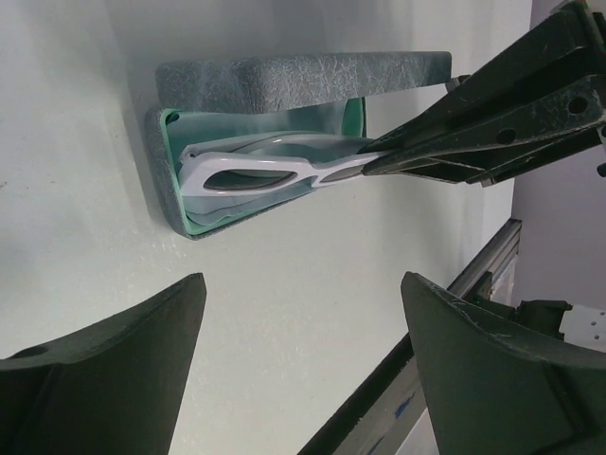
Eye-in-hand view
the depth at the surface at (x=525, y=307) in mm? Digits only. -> 542
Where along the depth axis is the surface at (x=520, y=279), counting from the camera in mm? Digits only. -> 841
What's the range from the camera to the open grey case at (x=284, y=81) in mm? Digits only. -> 126
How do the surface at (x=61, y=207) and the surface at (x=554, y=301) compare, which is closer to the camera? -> surface at (x=61, y=207)
